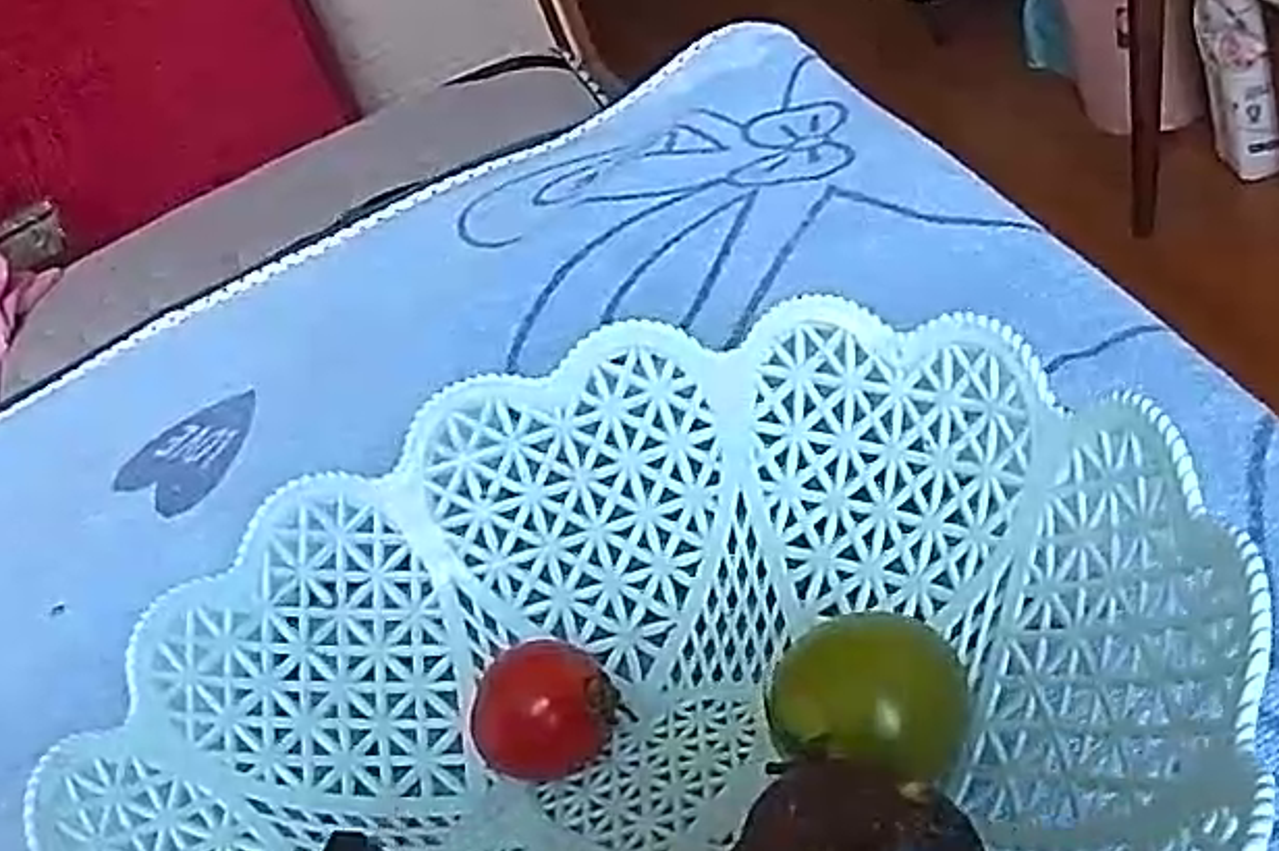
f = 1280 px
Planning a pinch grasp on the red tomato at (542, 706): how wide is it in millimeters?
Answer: The red tomato at (542, 706): about 29 millimeters.
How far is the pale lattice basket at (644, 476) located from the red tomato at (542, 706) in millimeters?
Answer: Around 59 millimeters, point to point.
